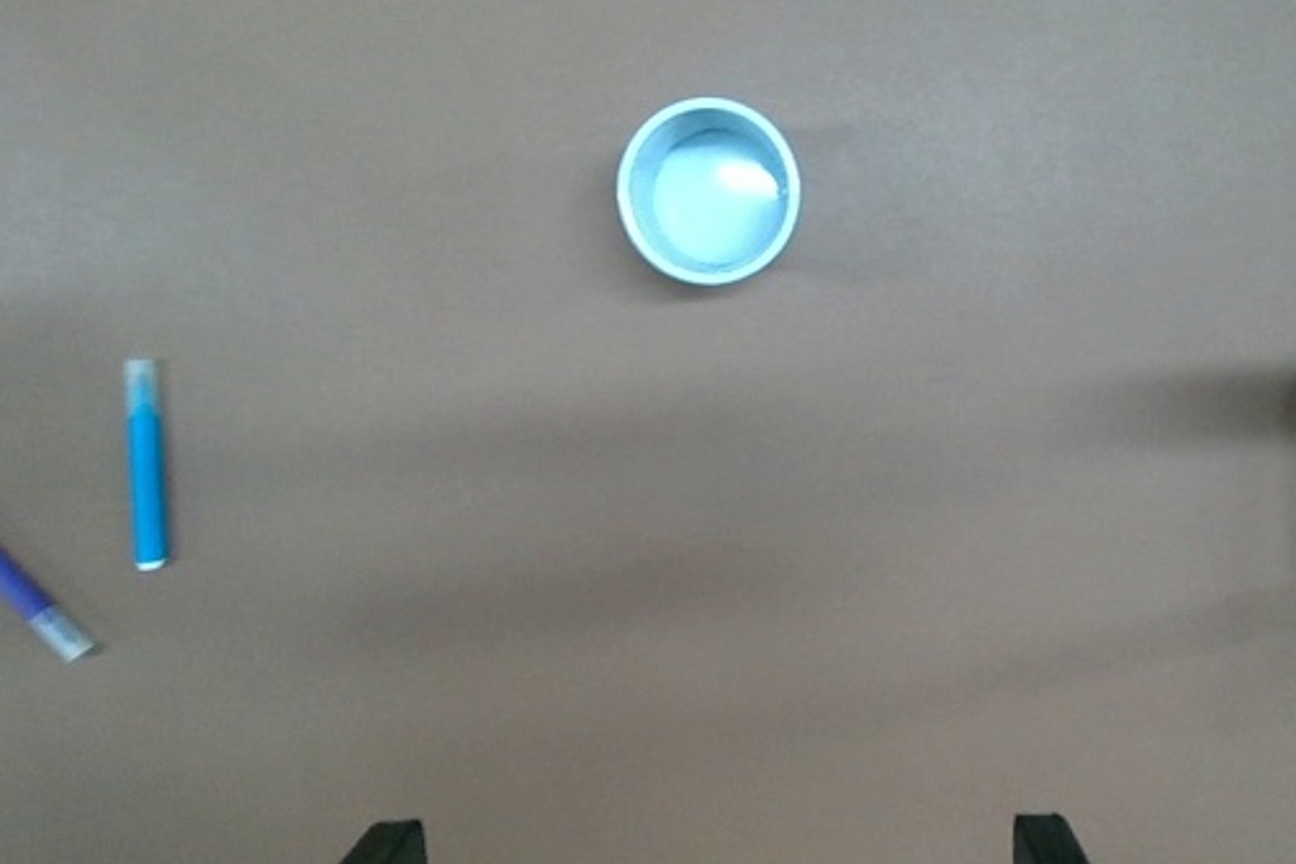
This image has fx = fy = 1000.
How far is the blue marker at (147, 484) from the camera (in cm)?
62.5
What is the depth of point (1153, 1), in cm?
56.5
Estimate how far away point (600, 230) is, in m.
0.589
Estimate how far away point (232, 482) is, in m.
0.619
